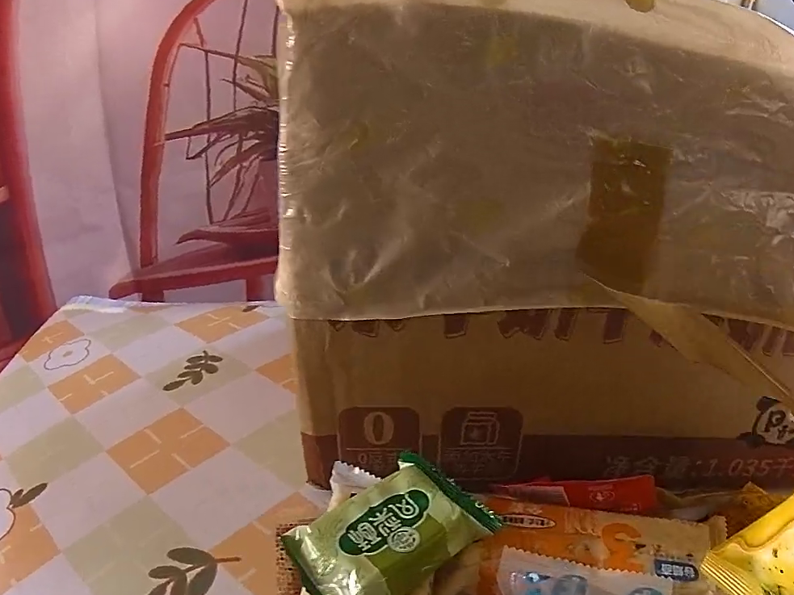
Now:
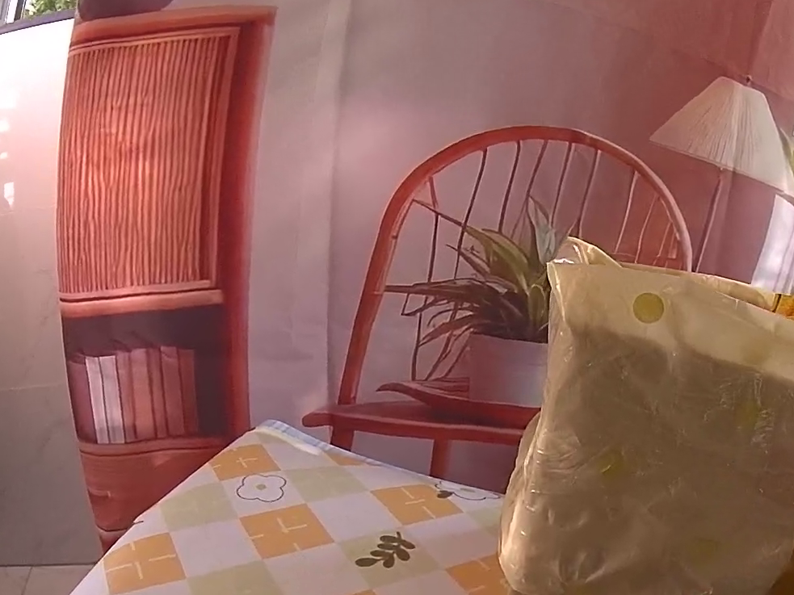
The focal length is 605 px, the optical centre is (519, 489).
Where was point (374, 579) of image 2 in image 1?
[183, 397]
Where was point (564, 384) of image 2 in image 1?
[292, 70]
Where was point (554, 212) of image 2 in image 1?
hidden
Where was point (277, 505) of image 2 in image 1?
[83, 364]
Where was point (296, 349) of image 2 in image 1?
[87, 222]
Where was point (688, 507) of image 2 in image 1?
[454, 167]
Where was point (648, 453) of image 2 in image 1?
[394, 116]
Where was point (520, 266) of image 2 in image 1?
hidden
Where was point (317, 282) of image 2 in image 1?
[96, 149]
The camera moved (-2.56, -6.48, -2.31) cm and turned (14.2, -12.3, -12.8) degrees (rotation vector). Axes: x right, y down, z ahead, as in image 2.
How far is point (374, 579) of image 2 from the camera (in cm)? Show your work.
Match in image 1: (183, 397)
Lens distortion: too large to triangulate
Estimated depth ~ 38.8 cm
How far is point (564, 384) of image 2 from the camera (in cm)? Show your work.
Match in image 1: (292, 70)
Lens distortion: too large to triangulate
Estimated depth ~ 21.3 cm
